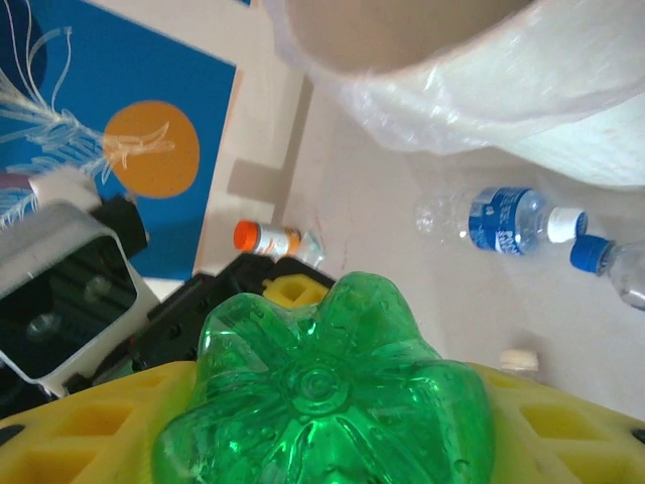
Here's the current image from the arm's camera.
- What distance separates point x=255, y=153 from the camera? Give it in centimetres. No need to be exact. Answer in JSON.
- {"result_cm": 78}
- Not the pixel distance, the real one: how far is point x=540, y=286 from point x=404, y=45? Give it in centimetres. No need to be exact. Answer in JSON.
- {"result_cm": 26}
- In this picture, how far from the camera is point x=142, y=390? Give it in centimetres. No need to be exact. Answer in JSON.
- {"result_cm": 8}
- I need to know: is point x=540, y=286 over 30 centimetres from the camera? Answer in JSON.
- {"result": true}
